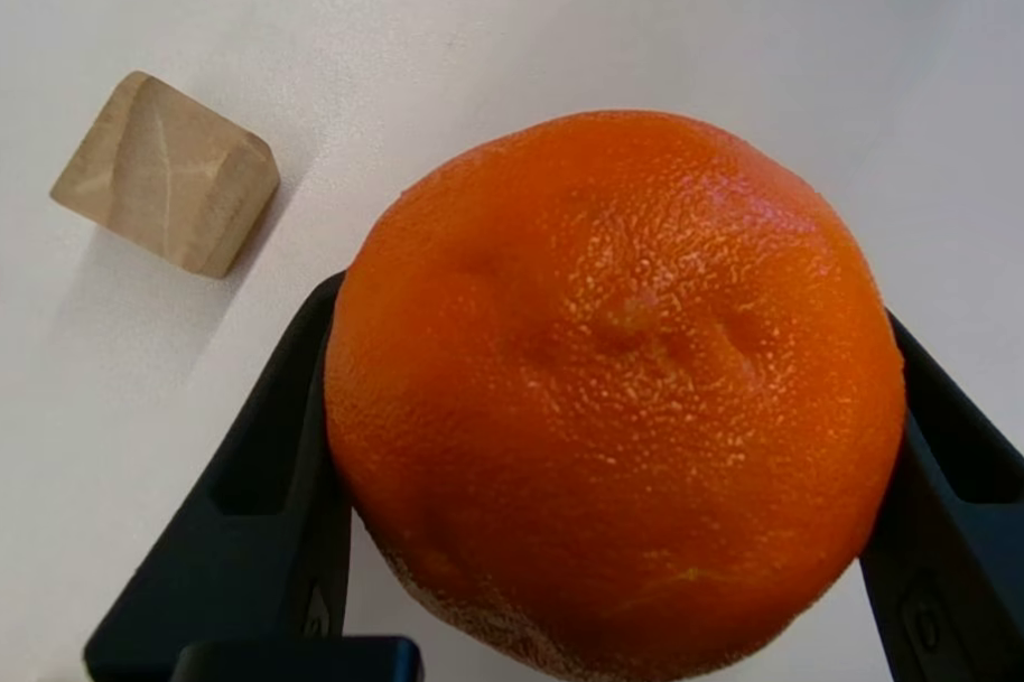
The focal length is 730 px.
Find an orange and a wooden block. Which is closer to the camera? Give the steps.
Orange: at (612, 400), depth ≈ 6.7 cm
Wooden block: at (166, 175), depth ≈ 11.5 cm
Depths: 6.7 < 11.5
Closer: orange
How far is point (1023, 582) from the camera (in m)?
0.07
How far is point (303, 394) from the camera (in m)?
0.09
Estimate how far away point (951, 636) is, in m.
0.07
